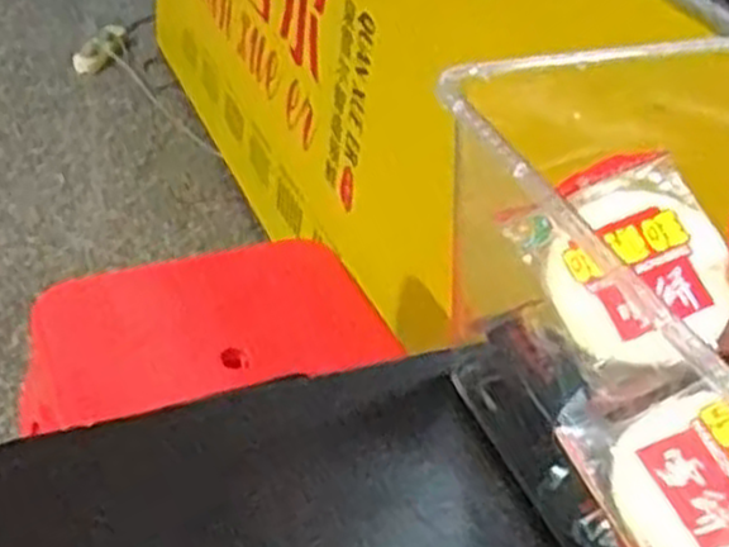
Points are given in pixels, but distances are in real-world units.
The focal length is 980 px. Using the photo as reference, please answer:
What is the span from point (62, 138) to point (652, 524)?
182.0 cm

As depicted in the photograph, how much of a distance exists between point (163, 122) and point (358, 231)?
1.073 m

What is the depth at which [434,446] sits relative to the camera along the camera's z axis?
42.9 centimetres

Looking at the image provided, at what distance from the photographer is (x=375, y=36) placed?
42.36 inches

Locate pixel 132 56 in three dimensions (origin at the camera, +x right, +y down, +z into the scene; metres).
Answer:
(-0.562, -0.525, 2.325)

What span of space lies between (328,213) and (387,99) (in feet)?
0.775

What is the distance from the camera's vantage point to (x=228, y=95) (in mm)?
1777

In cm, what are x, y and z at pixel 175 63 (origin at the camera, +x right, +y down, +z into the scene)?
(-44.1, -48.8, 224.7)

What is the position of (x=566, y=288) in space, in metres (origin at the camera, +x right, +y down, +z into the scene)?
(0.083, 0.006, 0.415)

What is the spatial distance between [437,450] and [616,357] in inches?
3.35

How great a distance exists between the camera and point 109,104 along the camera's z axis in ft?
7.011

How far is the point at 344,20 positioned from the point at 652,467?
839 millimetres

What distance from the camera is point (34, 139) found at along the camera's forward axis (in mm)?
1944

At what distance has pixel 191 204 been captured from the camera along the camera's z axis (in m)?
1.862

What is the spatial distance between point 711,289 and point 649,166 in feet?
0.202

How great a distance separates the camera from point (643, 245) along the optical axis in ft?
1.383

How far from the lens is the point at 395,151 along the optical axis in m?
1.143

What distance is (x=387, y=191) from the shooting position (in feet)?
3.902
